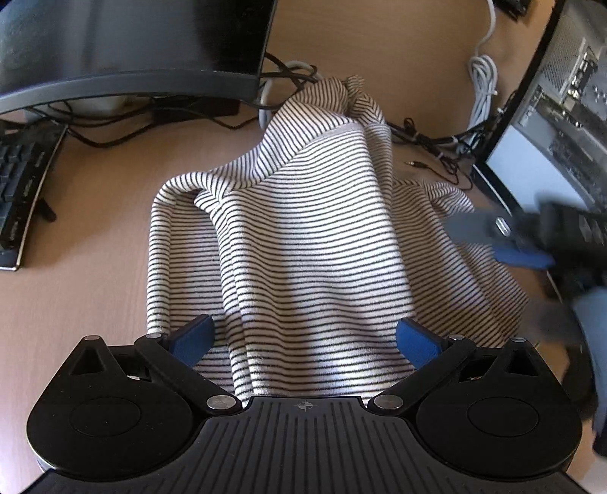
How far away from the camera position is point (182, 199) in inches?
7.15

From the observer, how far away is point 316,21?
0.914 feet

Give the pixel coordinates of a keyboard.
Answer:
(27, 189)

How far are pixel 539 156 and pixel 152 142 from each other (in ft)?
1.631

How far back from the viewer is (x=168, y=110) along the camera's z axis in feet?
0.907

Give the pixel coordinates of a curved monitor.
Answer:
(132, 45)

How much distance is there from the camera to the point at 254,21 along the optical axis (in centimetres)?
12.5

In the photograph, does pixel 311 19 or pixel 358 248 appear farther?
pixel 311 19

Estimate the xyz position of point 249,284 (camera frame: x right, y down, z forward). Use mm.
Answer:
(-32, 20, 146)

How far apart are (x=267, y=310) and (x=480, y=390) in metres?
0.109

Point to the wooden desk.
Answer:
(76, 304)

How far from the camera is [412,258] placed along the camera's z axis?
7.80 inches

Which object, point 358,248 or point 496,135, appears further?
point 496,135

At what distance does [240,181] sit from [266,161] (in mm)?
34

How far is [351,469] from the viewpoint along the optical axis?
0.126 feet

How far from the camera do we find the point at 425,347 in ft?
0.337

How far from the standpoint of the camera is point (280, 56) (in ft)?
1.014

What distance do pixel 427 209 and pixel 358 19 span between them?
0.277 meters

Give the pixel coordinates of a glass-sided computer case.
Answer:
(561, 125)

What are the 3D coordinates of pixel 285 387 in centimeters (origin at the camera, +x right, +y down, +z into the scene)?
(-1.1, 6.7, 12.3)

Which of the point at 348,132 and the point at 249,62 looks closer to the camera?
the point at 249,62
